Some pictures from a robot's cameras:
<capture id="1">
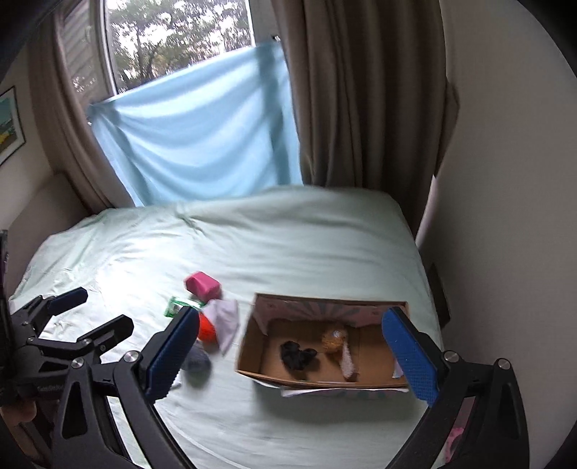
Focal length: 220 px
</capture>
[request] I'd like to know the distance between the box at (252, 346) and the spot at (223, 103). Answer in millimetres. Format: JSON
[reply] {"result_mm": 907}
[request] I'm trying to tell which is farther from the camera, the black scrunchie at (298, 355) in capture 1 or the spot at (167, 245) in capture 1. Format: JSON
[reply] {"result": "spot at (167, 245) in capture 1"}
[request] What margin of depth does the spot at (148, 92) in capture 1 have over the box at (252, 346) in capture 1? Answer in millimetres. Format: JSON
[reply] {"result_mm": 298}
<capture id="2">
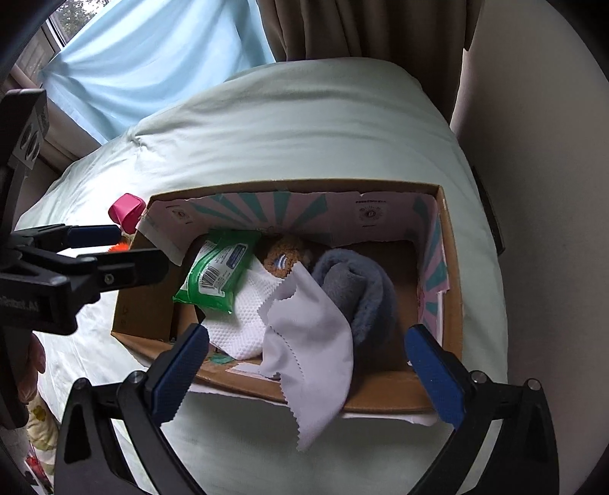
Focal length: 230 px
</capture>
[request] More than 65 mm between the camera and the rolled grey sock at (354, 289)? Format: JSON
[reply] {"result": true}
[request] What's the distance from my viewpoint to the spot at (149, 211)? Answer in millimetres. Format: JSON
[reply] {"result_mm": 221}
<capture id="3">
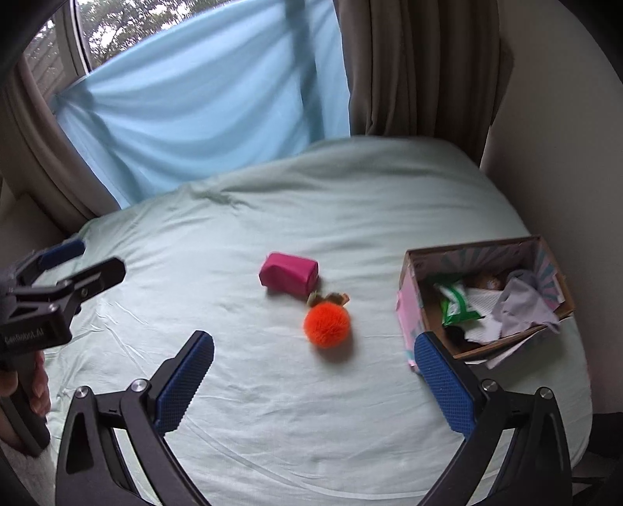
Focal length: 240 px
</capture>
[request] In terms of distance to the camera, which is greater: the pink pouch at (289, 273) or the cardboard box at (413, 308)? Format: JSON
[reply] {"result": "pink pouch"}
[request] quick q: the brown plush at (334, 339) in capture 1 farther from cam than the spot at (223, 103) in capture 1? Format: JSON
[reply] {"result": false}
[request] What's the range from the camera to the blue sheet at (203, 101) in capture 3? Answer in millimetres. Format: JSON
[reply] {"result_mm": 642}
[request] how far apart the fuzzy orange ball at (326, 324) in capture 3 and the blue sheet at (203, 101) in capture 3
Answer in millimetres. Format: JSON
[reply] {"result_mm": 852}
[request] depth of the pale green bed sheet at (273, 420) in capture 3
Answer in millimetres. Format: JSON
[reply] {"result_mm": 299}
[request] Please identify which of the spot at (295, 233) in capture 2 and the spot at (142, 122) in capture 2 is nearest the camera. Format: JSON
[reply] {"result": "spot at (295, 233) in capture 2"}
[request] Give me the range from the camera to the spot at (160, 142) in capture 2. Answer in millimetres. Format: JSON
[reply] {"result_mm": 448}
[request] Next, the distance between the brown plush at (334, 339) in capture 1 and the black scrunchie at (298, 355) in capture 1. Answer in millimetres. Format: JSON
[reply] {"result_mm": 76}
